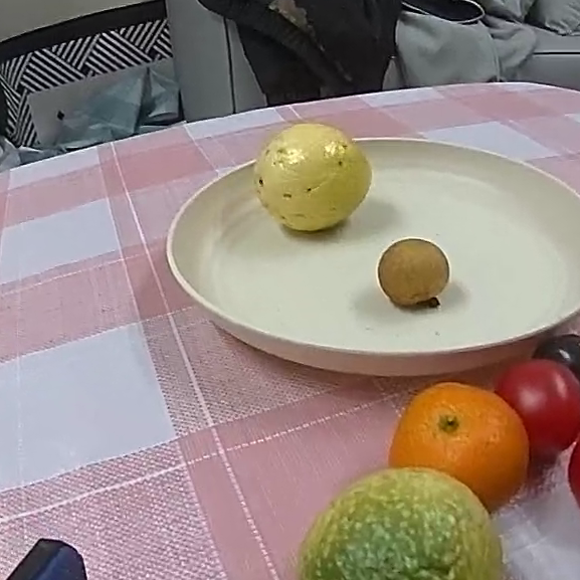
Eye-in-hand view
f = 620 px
Advising a photographer using on-camera flash on two matching objects: which risks being overexposed, the yellow round fruit at [314, 175] or the green fruit at [403, 556]?
Options: the green fruit | the yellow round fruit
the green fruit
If a scanner read this picture from top to bottom, which of the green fruit at [403, 556] or the yellow round fruit at [314, 175] would get scanned first?
Options: the yellow round fruit | the green fruit
the yellow round fruit
Claim one: the green fruit at [403, 556] sits left of the yellow round fruit at [314, 175]. Claim two: the green fruit at [403, 556] sits right of the yellow round fruit at [314, 175]. Which claim is false, the second claim or the first claim?
Options: the first claim | the second claim
the first claim
Picture this frame reflected across its horizontal center line. On which side of the green fruit at [403, 556], left or right, does the yellow round fruit at [314, 175] land?
Options: left | right
left
